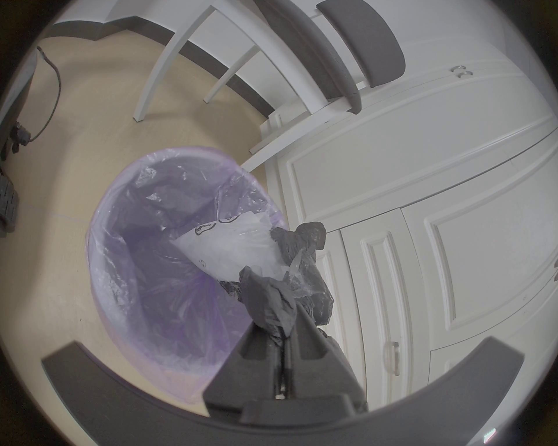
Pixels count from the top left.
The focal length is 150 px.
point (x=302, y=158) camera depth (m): 0.584
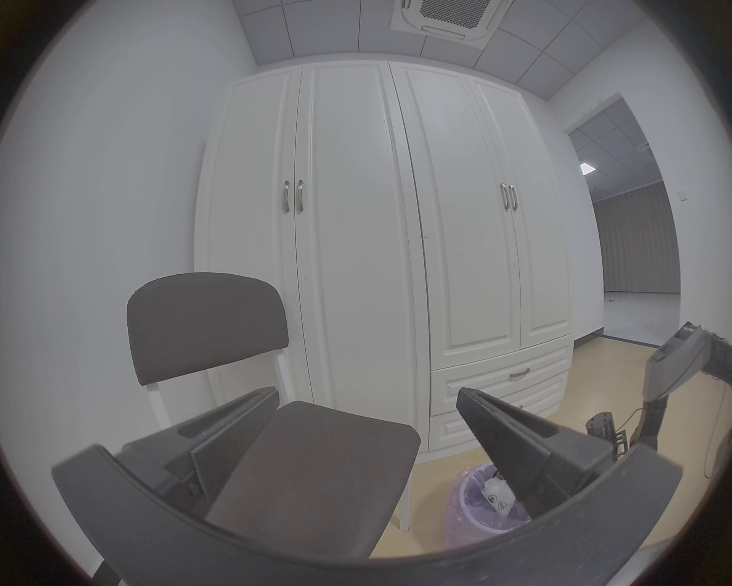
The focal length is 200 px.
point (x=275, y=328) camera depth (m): 0.499
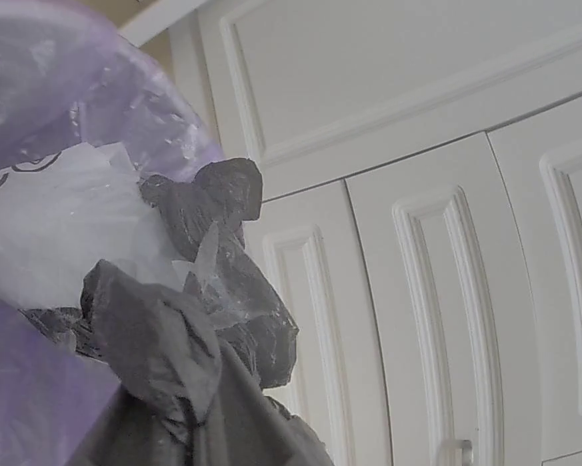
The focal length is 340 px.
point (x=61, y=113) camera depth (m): 0.147
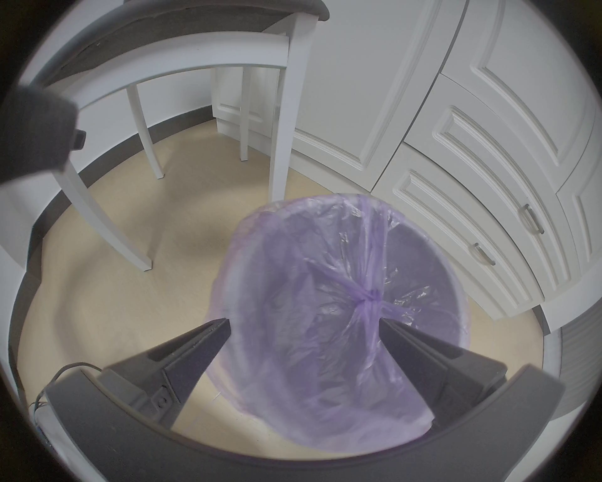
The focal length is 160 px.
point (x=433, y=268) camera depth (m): 0.148
